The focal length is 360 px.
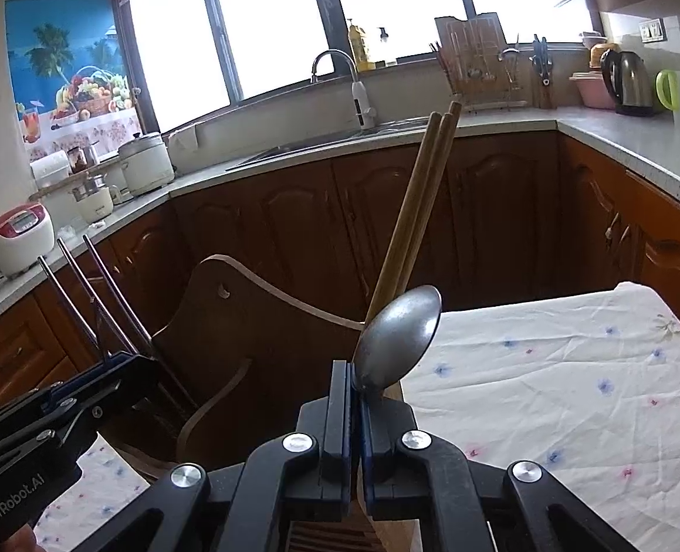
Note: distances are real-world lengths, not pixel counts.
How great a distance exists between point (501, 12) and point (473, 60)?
1.630 ft

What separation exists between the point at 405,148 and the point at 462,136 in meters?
0.18

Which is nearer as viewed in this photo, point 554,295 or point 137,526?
point 137,526

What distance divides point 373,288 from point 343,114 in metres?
0.83

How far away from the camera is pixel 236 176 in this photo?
1.21m

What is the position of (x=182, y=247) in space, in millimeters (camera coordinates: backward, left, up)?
(-1405, 656, 117)

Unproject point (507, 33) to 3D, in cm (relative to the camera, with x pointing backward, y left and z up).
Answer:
(-125.0, -76.1, 111.4)

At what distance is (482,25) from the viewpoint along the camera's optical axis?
1.08 metres

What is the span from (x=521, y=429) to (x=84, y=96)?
7.606 ft

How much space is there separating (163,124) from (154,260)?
125.2cm

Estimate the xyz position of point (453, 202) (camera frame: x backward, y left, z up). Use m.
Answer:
(-1.064, -0.349, 0.229)

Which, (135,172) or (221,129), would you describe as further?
(221,129)

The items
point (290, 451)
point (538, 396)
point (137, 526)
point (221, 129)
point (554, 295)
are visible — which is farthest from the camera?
point (221, 129)

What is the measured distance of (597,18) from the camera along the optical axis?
1.04 meters

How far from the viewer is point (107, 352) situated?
16.1 centimetres

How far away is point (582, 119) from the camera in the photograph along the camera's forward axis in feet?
2.60

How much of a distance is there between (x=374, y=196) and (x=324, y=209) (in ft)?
0.58

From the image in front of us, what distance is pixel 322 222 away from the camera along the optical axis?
1.23 m

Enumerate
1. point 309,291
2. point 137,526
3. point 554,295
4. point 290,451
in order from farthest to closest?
point 309,291 → point 554,295 → point 290,451 → point 137,526

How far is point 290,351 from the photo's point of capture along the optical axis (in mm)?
159

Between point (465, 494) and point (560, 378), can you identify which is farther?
point (560, 378)

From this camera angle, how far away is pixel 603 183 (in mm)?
592

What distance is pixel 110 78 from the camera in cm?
163.8
